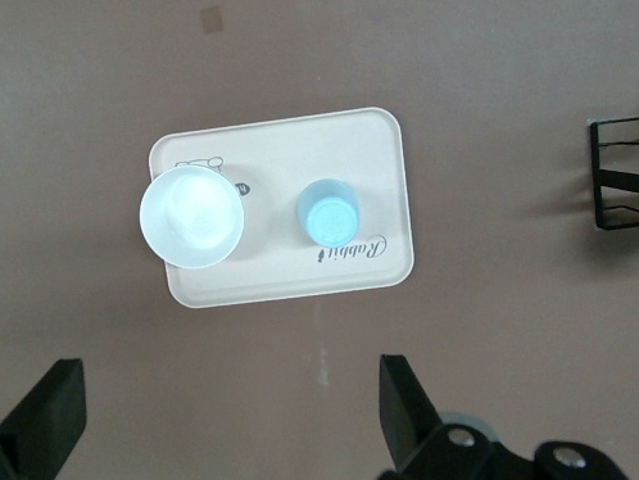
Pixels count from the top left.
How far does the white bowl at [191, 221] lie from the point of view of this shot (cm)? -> Approx. 60.3 centimetres
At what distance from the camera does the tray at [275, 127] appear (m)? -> Approx. 0.602 metres
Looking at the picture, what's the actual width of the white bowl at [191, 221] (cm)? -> Approx. 11.9 centimetres
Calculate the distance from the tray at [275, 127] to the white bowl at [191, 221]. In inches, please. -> Approx. 6.0 inches
